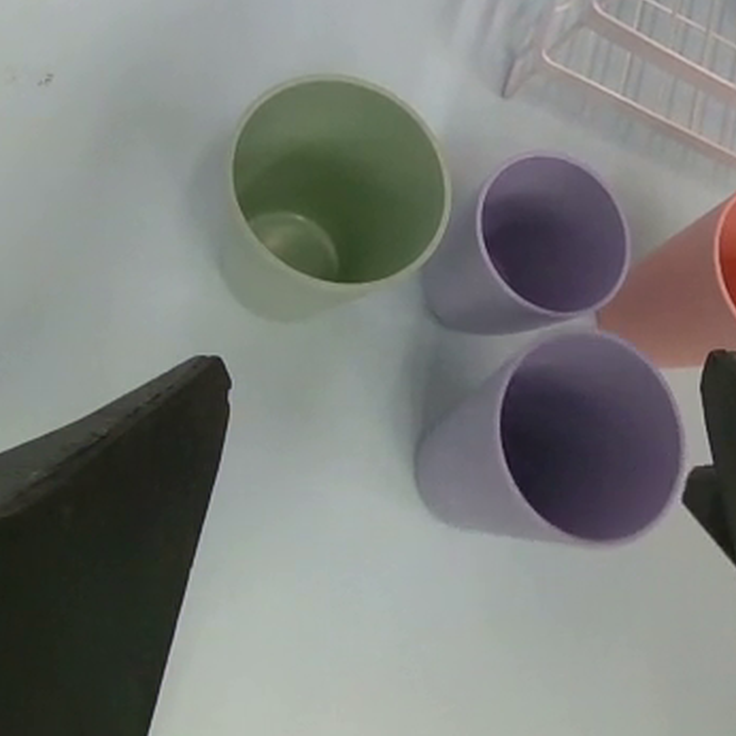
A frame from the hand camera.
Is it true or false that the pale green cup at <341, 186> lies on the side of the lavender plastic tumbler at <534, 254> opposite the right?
true
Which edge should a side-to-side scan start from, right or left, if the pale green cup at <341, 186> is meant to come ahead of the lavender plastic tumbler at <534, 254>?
left
